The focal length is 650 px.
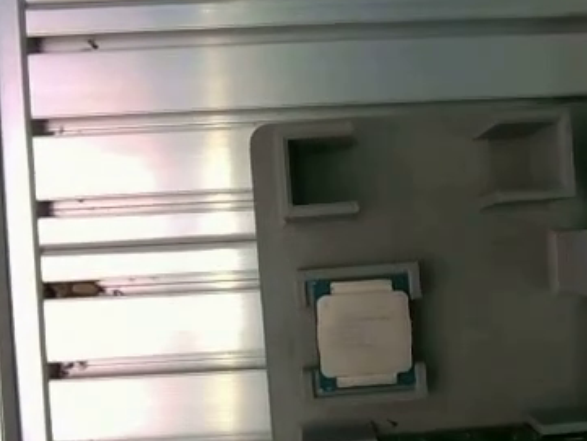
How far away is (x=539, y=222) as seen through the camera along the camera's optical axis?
30.7cm

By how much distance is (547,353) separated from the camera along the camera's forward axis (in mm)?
305

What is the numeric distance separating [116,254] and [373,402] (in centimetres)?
14.3

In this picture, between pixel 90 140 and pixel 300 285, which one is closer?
pixel 300 285

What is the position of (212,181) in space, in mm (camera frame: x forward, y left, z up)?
(319, 39, 19)

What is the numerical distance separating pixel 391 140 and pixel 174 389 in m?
0.161

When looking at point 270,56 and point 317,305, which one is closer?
point 317,305

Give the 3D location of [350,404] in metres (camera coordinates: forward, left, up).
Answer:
(0.305, -0.028, -0.089)

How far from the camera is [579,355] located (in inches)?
12.00

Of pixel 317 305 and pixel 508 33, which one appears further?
pixel 508 33

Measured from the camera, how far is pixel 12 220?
1.054ft

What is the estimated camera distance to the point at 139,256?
320mm

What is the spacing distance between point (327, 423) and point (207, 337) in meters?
0.072

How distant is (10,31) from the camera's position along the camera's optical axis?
324 mm

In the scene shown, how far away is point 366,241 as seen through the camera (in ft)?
1.013

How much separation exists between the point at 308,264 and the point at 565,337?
13.1 centimetres

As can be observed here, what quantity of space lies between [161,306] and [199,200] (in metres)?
0.055

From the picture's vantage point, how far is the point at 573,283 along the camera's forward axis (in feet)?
0.939

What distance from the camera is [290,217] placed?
273mm

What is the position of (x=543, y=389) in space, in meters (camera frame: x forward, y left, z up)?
(0.305, -0.123, -0.083)

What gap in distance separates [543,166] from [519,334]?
82mm
